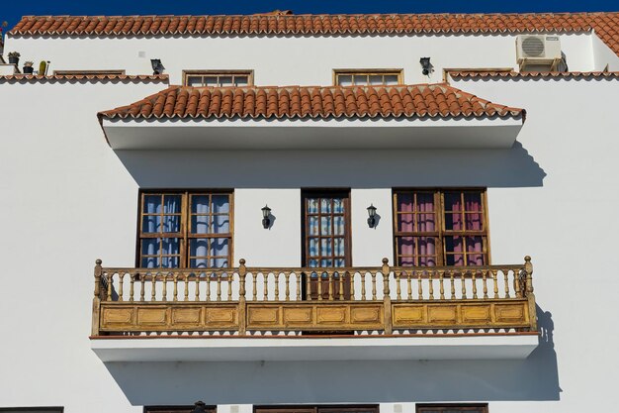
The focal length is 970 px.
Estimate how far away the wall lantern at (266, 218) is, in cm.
1521.9
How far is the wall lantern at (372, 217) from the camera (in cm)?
1526.6
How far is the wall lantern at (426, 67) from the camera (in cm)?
1806.2
